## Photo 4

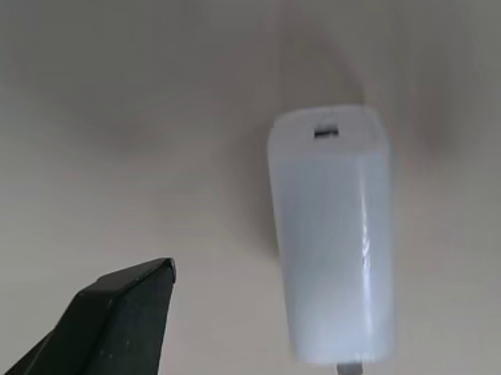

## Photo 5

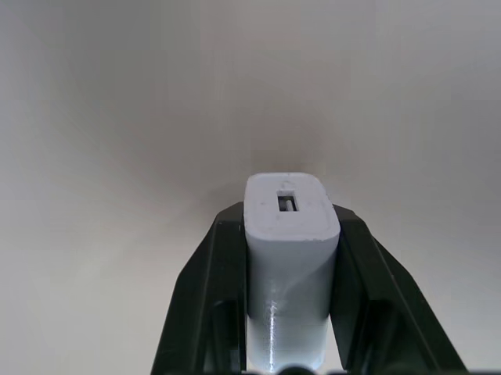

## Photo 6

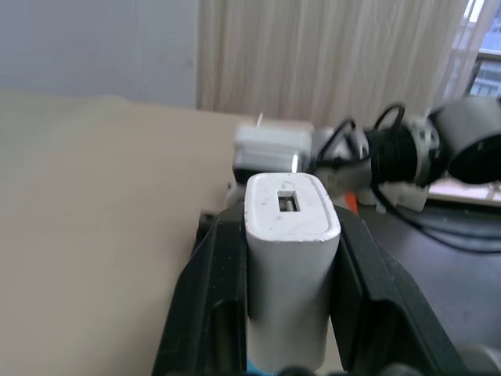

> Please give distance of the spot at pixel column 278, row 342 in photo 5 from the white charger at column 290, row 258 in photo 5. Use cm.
2.7
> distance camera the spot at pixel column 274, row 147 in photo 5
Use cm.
11.0
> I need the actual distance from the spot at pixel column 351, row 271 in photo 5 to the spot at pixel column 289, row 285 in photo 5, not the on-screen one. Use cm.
1.5
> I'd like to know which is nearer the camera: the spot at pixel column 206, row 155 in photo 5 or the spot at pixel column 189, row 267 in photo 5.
spot at pixel column 189, row 267 in photo 5
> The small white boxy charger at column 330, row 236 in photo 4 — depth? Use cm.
9.9
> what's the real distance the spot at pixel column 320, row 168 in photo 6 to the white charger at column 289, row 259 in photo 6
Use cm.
21.1
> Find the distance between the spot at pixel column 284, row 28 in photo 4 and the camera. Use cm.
11.9
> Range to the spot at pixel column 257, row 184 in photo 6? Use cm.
8.8
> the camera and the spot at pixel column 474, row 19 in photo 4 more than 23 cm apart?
No.
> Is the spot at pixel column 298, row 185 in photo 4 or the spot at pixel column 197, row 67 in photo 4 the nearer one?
spot at pixel column 298, row 185 in photo 4
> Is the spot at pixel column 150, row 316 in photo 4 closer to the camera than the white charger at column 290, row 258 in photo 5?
No.
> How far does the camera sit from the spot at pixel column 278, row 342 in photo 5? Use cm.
8.0
